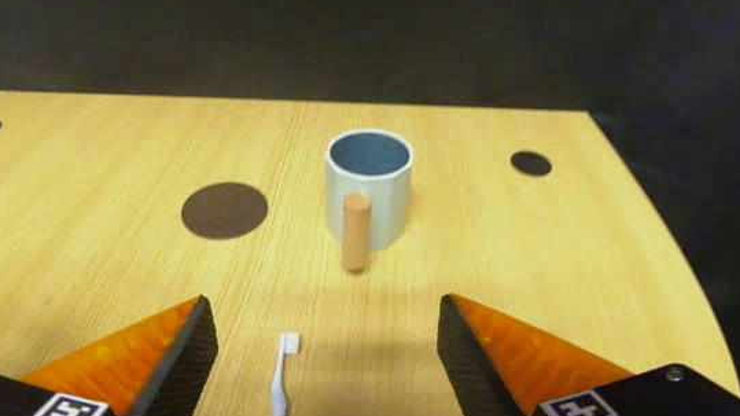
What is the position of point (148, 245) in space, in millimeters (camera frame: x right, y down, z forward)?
(-208, 49, 384)

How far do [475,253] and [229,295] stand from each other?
0.739 ft

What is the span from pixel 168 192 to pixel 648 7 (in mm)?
644

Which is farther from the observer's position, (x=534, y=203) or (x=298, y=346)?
(x=534, y=203)

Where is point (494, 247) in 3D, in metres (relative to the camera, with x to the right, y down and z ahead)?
(0.121, 0.047, 0.416)

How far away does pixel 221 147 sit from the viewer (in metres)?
0.512

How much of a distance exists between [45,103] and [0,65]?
0.120 metres

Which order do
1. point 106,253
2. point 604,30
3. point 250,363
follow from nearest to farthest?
point 250,363
point 106,253
point 604,30

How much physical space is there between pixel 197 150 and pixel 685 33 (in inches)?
26.87

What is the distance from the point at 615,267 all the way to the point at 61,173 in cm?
63.0

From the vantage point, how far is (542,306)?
35.7cm

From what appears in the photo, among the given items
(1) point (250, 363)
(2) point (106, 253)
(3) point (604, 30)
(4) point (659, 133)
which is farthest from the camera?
(4) point (659, 133)

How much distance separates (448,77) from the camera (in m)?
0.535

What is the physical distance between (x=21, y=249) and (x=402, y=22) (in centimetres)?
51.3

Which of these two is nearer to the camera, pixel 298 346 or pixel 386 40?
pixel 298 346

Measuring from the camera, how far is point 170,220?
0.413m

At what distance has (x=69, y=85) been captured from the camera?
0.548 meters

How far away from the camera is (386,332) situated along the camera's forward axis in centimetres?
33.9

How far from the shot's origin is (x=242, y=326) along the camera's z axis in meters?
0.331

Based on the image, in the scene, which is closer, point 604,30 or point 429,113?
point 604,30

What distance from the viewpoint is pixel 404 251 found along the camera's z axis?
0.410 m

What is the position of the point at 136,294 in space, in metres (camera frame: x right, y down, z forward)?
(-0.195, 0.095, 0.337)

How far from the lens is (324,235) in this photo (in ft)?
1.378
